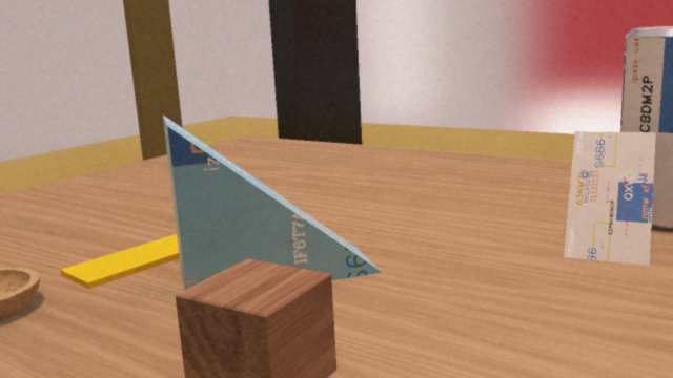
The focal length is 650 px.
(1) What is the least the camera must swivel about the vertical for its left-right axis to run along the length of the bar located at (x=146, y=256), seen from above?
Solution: about 47°
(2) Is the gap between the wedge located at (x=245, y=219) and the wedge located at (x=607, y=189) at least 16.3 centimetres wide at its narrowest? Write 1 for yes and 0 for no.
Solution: 0
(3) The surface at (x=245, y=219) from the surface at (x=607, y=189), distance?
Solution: about 20.6 centimetres
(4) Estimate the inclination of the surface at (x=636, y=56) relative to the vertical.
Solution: about 0°
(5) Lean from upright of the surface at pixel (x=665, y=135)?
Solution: about 0°
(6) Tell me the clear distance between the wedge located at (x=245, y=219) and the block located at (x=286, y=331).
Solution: about 6.0 centimetres
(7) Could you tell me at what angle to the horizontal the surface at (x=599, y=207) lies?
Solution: about 55°
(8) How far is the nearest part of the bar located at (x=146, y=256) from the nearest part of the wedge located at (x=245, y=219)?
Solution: about 2.2 centimetres
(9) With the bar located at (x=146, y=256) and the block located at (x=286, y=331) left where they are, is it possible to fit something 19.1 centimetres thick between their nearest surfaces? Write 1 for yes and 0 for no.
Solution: 0
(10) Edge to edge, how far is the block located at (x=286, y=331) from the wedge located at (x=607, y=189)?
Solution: about 17.1 centimetres
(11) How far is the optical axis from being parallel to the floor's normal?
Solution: about 76°
